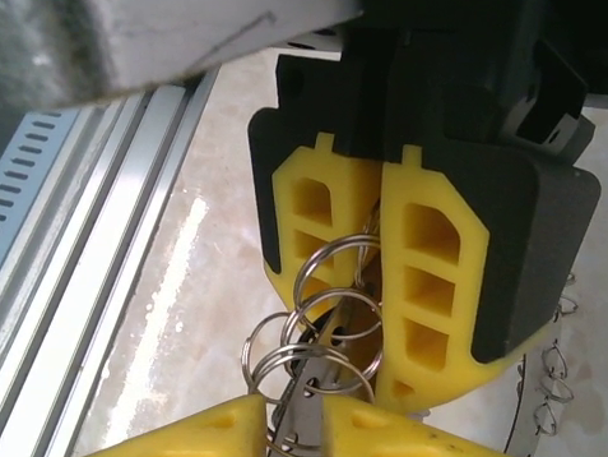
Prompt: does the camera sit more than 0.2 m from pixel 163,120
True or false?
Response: true

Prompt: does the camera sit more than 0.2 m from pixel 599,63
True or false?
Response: false

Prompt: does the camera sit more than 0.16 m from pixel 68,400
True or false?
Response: true

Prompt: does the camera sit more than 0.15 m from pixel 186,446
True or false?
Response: false

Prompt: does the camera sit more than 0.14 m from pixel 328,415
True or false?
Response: false

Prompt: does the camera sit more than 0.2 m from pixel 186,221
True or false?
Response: true

